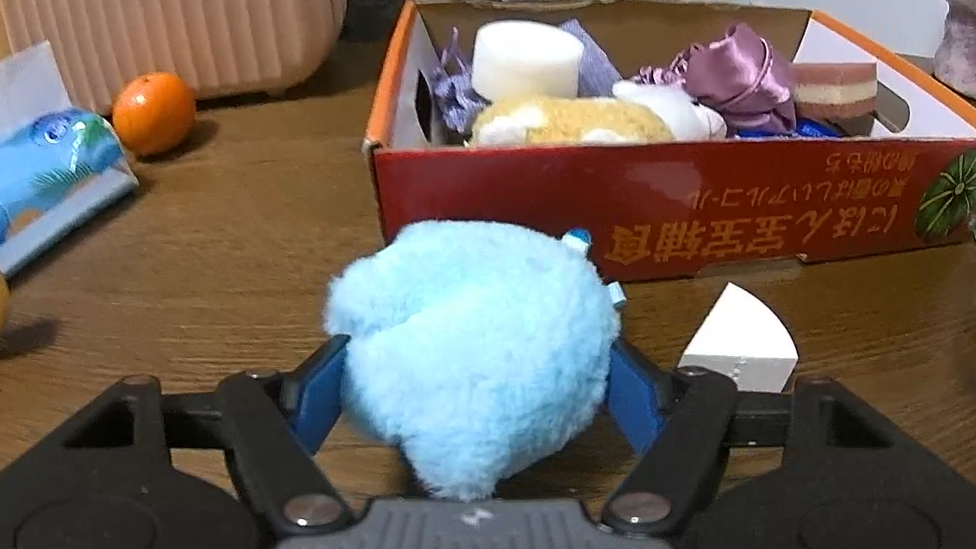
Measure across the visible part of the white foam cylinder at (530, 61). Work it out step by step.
Real span ~ 5.9 cm
Edges: (472, 61), (580, 61)
Span in pixels = 580 - 472 = 108 px
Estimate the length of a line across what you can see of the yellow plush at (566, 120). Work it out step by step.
Real span ~ 8.7 cm
Edges: (473, 123), (661, 118)
Span in pixels = sqrt((661 - 473)**2 + (123 - 118)**2) = 188 px
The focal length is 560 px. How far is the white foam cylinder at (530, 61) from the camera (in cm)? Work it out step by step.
Distance = focal length * real span / span in pixels = 560 * 5.9 / 108 = 30.6 cm
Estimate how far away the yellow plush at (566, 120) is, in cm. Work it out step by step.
Distance = focal length * real span / span in pixels = 560 * 8.7 / 188 = 25.9 cm
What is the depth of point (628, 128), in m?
0.229
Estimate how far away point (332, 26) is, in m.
0.431
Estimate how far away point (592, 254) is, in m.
0.224
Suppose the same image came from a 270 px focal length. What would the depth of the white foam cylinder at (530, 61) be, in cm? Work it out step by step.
Distance = focal length * real span / span in pixels = 270 * 5.9 / 108 = 14.8 cm
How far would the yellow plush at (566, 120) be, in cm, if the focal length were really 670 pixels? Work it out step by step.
Distance = focal length * real span / span in pixels = 670 * 8.7 / 188 = 31.0 cm
